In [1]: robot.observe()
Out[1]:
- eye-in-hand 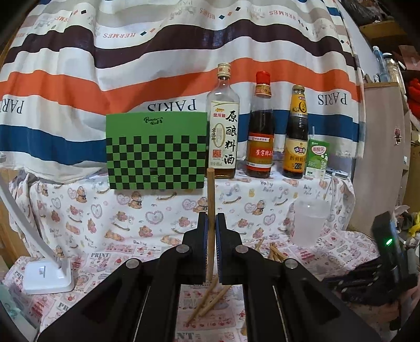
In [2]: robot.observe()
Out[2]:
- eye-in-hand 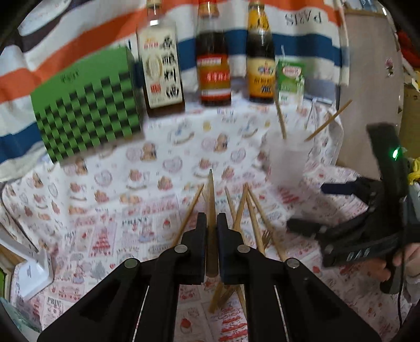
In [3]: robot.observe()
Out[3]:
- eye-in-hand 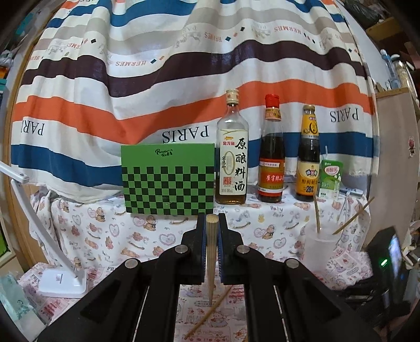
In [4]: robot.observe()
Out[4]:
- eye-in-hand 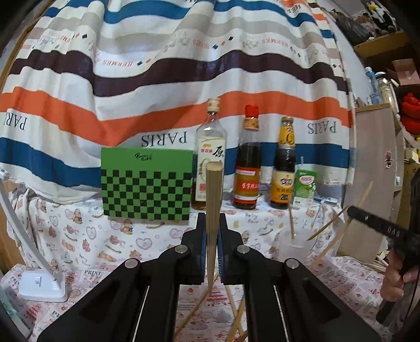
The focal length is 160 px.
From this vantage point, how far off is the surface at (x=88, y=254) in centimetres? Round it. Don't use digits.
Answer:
twenty-seven centimetres
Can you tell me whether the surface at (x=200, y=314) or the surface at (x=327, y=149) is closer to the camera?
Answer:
the surface at (x=200, y=314)
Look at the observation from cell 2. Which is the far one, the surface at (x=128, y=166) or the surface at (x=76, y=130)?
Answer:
the surface at (x=128, y=166)
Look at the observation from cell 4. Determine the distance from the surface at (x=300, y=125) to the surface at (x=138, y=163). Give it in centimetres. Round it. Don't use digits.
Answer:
forty-five centimetres
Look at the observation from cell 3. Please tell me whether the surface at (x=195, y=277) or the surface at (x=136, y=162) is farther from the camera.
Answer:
the surface at (x=136, y=162)
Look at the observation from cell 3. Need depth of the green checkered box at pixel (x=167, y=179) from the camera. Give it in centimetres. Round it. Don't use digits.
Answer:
twenty-eight centimetres
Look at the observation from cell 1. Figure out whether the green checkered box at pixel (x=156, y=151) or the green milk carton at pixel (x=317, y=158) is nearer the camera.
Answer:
the green checkered box
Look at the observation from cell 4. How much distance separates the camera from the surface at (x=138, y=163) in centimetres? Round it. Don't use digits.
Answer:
twenty-six centimetres
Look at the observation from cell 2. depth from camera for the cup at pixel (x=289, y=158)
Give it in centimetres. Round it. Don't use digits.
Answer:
twenty-six centimetres
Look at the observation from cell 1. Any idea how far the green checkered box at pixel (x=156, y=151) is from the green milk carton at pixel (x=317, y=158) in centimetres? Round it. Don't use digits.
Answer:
forty-two centimetres
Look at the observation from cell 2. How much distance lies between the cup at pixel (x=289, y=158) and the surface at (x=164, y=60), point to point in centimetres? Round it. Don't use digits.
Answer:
twenty-seven centimetres
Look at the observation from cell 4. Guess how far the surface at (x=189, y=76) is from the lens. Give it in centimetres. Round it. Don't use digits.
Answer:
thirty-five centimetres
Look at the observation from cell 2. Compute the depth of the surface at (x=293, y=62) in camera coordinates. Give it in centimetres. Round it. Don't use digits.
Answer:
twenty-seven centimetres
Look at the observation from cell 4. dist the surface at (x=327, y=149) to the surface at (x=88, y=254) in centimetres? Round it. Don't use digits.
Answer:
sixty-eight centimetres
